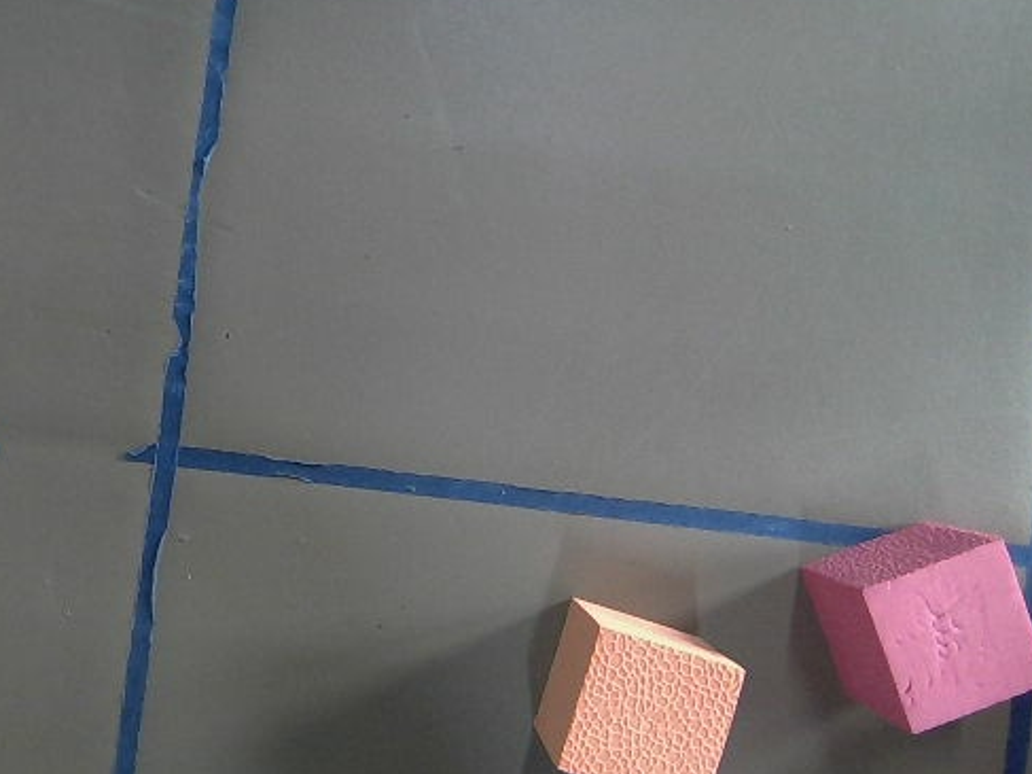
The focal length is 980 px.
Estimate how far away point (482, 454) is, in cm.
44.5
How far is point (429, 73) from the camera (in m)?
0.448
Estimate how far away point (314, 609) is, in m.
0.445
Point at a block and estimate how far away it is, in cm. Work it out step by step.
Location: (920, 609)
Edges: (835, 658), (1019, 590)
Size in the image = sqrt((1019 - 835)**2 + (658 - 590)**2) = 196 px
Physical size ~ 7.9 cm
Distance = focal length * physical size / size in the image = 980 * 7.9 / 196 = 39.5 cm
